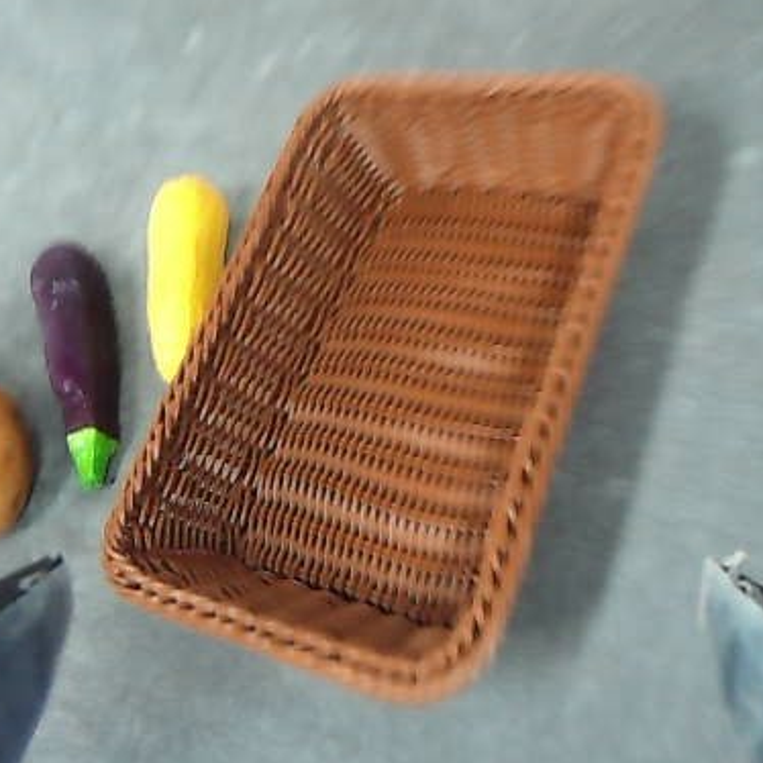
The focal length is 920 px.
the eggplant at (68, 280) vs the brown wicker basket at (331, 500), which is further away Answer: eggplant
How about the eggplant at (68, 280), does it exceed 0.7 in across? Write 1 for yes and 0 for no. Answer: 1
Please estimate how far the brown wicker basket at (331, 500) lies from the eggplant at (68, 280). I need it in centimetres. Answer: 22.4
